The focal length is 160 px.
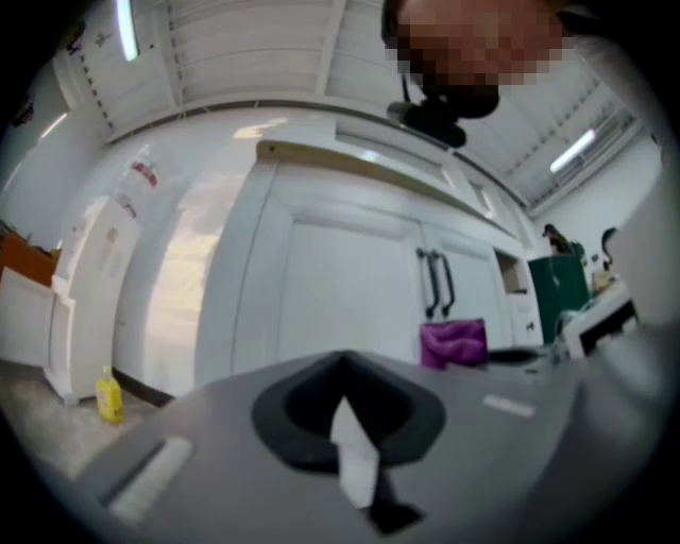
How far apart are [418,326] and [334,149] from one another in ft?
1.141

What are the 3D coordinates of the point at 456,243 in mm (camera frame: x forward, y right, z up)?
(313, 258, 65)

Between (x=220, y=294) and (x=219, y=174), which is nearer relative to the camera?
(x=220, y=294)

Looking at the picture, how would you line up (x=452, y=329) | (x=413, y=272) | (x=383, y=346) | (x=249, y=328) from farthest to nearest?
(x=413, y=272) > (x=383, y=346) > (x=249, y=328) > (x=452, y=329)

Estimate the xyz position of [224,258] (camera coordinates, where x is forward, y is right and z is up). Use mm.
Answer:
(184, -154, 19)

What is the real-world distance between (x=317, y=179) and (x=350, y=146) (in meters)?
0.110

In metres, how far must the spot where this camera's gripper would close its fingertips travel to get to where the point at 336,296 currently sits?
0.104

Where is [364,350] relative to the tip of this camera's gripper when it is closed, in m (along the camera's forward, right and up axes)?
(0.087, 0.022, -0.048)

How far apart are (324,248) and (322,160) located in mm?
190

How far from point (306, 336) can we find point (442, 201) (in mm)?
437

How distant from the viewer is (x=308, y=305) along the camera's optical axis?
199mm

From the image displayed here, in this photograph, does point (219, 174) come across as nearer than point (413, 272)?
No

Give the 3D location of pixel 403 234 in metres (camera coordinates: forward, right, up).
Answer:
(0.278, 0.112, 0.071)

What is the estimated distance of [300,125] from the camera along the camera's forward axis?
1.171 meters

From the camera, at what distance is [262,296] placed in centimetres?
18.3

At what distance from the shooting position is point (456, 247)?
0.311 m

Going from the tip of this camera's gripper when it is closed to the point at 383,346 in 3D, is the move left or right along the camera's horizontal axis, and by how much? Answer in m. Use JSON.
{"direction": "right", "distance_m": 0.048}

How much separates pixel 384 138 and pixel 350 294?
2.264 metres

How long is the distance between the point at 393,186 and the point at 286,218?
0.246m

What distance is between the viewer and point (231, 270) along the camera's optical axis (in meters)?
0.182

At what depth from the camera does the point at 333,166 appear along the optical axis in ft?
0.944

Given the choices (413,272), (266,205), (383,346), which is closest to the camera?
(383,346)

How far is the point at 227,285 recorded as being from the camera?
0.175 meters

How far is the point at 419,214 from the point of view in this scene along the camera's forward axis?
0.310 metres

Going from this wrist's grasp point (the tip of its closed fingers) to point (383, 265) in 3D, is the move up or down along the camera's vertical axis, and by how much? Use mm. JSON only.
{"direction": "up", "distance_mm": 65}

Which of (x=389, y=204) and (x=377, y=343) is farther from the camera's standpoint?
(x=389, y=204)

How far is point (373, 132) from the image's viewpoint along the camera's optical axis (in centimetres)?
156.1
